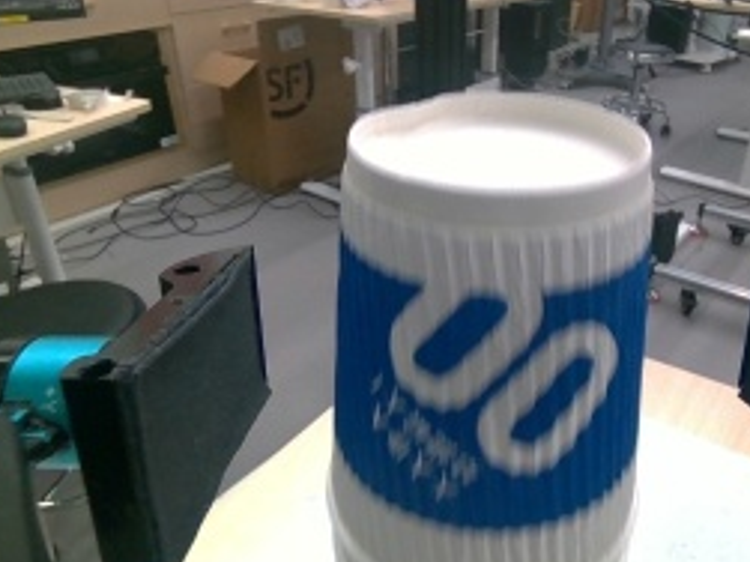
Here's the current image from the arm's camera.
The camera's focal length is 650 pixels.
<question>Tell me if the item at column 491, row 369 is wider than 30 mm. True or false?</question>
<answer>True.</answer>
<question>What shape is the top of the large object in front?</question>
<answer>Round</answer>
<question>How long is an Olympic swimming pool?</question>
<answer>50 metres</answer>
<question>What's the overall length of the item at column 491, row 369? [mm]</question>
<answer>92 mm.</answer>
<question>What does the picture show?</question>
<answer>A blue and white ribbed cup is close to the camera beside a black gripper finger, with desks, cables and a cardboard box behind.</answer>
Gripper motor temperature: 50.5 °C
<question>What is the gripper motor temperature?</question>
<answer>The gripper motor temperature is 50.5 °C.</answer>
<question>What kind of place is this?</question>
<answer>An office or lab workspace</answer>
